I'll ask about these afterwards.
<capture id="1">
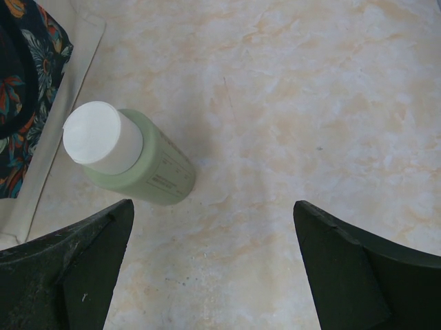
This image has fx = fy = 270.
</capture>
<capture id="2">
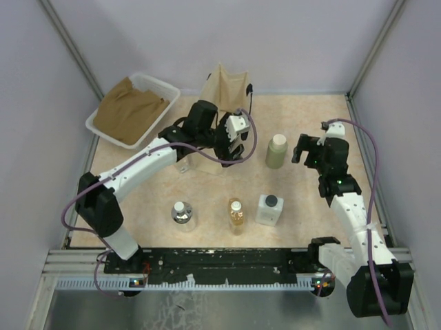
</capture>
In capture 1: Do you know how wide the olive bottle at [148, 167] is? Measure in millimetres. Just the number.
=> 65
